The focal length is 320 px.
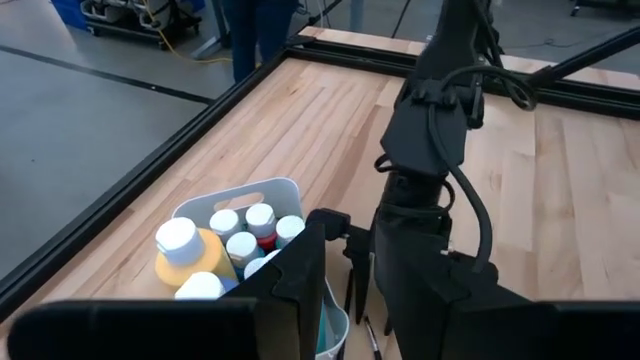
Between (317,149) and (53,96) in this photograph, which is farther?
(53,96)

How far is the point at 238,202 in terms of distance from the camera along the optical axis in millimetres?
402

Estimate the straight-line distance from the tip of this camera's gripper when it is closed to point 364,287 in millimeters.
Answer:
238

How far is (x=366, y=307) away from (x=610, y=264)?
29.4 centimetres

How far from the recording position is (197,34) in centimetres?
292.0

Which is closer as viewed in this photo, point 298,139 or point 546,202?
point 546,202

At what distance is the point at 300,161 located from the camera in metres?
0.511

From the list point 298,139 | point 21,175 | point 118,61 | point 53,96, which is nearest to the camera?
point 298,139

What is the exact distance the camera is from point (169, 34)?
8.962 ft

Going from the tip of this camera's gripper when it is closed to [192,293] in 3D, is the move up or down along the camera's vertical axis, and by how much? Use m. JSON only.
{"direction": "down", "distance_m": 0.046}

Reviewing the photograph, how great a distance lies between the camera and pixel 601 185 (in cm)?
46.0

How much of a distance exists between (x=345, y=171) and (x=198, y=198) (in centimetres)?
22.2

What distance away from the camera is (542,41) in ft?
8.619

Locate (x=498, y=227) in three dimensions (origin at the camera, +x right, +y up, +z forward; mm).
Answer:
(227, -57, 415)

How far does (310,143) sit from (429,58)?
0.864 feet

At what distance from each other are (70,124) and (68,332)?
259.6 centimetres

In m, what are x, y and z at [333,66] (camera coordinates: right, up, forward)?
(0.024, 0.260, 0.721)

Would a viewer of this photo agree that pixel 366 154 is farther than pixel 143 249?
Yes

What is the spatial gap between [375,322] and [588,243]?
28.8 centimetres

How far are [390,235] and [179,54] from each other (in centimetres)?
304.6

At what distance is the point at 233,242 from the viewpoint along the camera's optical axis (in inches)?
11.34

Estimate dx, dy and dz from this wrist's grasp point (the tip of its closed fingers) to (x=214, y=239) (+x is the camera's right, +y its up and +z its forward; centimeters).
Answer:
(-9.3, -2.4, 13.8)

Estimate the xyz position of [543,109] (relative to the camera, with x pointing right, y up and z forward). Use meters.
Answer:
(0.406, 0.135, 0.590)

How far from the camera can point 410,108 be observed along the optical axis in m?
0.260

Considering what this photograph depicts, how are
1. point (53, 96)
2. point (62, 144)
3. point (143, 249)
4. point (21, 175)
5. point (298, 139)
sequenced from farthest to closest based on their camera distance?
1. point (53, 96)
2. point (62, 144)
3. point (21, 175)
4. point (298, 139)
5. point (143, 249)

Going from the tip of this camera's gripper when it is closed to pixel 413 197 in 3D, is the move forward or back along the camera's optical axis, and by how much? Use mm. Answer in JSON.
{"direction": "forward", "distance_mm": 168}

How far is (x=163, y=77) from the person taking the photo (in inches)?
96.31
